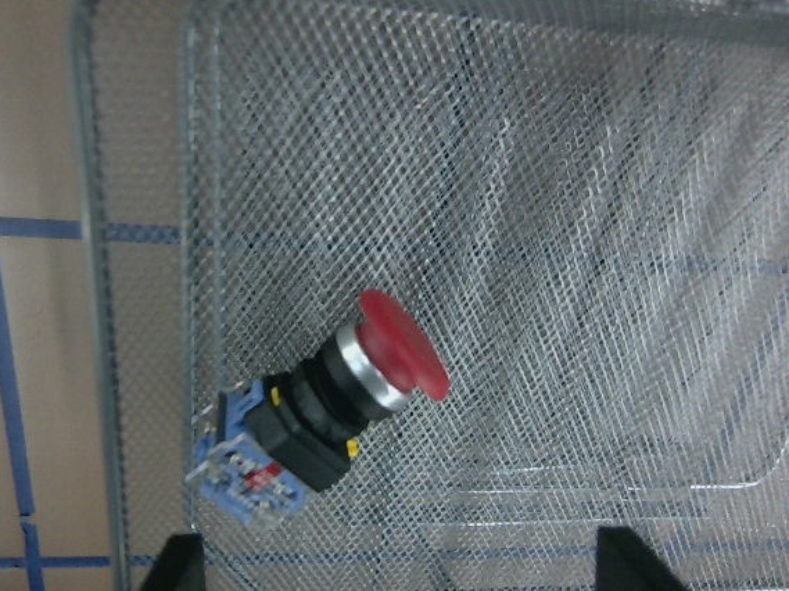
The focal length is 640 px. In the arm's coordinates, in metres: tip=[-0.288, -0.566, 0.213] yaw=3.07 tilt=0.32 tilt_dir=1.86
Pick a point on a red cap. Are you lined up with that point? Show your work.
Red cap: at (395, 346)
Where the gripper would land: (363, 420)
Offset right in the picture ~ 0.010 m
Offset up in the picture ~ 0.026 m
Picture right, in the arm's axes = (cos(yaw), sin(yaw)) = (cos(3.07), sin(3.07)) = (-0.997, 0.072)
Picture up, in the arm's axes = (-sin(yaw), cos(yaw)) = (-0.072, -0.997)
Move = offset right * picture right + offset up * picture up = 0.010 * (-0.997, 0.072) + 0.026 * (-0.072, -0.997) = (-0.012, -0.025) m
Target = tip + move = (-0.288, -0.566) + (-0.012, -0.025) = (-0.300, -0.591) m
Length of the move = sqrt((-0.012)**2 + (-0.025)**2) = 0.028 m
Lined up (within 0.02 m)? 0.028 >= 0.02, so no
